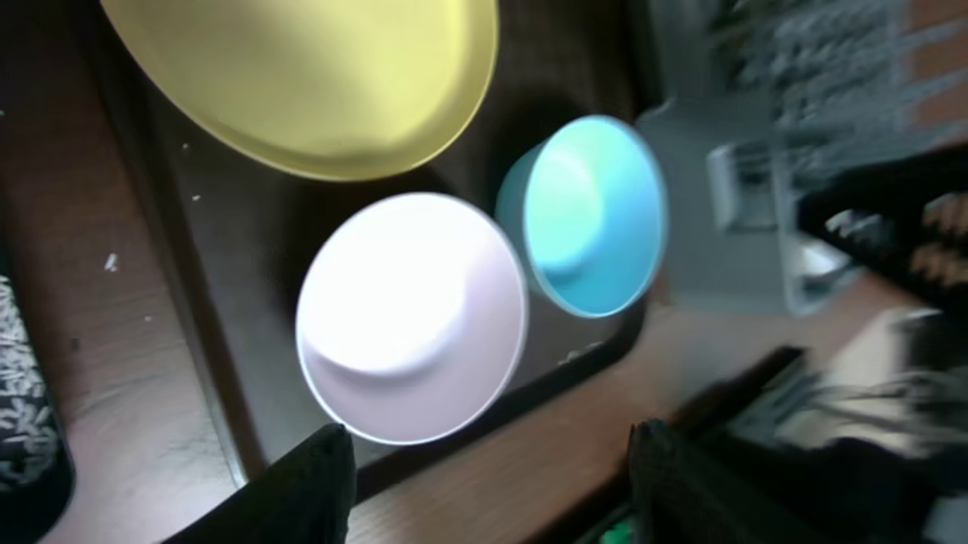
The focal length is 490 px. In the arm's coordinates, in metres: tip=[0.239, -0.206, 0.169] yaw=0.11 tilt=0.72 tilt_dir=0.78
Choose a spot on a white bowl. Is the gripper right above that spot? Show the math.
White bowl: at (412, 315)
Spot straight below the gripper: (299, 337)
Offset right in the picture ≈ 0.070 m
Offset up in the picture ≈ 0.002 m
Picture right, in the arm's axes = (cos(yaw), sin(yaw)) = (cos(0.11), sin(0.11)) = (0.994, 0.110)
Picture up, in the arm's axes = (-sin(yaw), cos(yaw)) = (-0.110, 0.994)
Move = offset right · picture right + offset up · picture up = 0.070 · (0.994, 0.110) + 0.002 · (-0.110, 0.994) = (0.069, 0.010) m
Goal = tip + move = (0.239, -0.206) + (0.069, 0.010) = (0.308, -0.196) m
Distance to move = √(0.069² + 0.010²) = 0.070 m
Lined up (within 0.02 m)? 0.070 ≥ 0.02, so no
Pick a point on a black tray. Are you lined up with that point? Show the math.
Black tray: at (244, 219)
Spot straight below the gripper: (299, 337)
Offset right in the picture ≈ -0.016 m
Offset up in the picture ≈ 0.052 m
Picture right, in the arm's axes = (cos(yaw), sin(yaw)) = (cos(0.11), sin(0.11)) = (0.994, 0.110)
Picture up, in the arm's axes = (-sin(yaw), cos(yaw)) = (-0.110, 0.994)
Move = offset right · picture right + offset up · picture up = -0.016 · (0.994, 0.110) + 0.052 · (-0.110, 0.994) = (-0.022, 0.050) m
Goal = tip + move = (0.239, -0.206) + (-0.022, 0.050) = (0.217, -0.156) m
Distance to move = √((-0.022)² + 0.050²) = 0.055 m
Lined up (within 0.02 m)? 0.055 ≥ 0.02, so no
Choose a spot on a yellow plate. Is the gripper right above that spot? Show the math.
Yellow plate: at (335, 85)
Spot straight below the gripper: (299, 337)
Offset right in the picture ≈ 0.026 m
Offset up in the picture ≈ 0.122 m
Picture right, in the arm's axes = (cos(yaw), sin(yaw)) = (cos(0.11), sin(0.11)) = (0.994, 0.110)
Picture up, in the arm's axes = (-sin(yaw), cos(yaw)) = (-0.110, 0.994)
Move = offset right · picture right + offset up · picture up = 0.026 · (0.994, 0.110) + 0.122 · (-0.110, 0.994) = (0.012, 0.124) m
Goal = tip + move = (0.239, -0.206) + (0.012, 0.124) = (0.251, -0.082) m
Distance to move = √(0.012² + 0.124²) = 0.125 m
Lined up (within 0.02 m)? 0.125 ≥ 0.02, so no
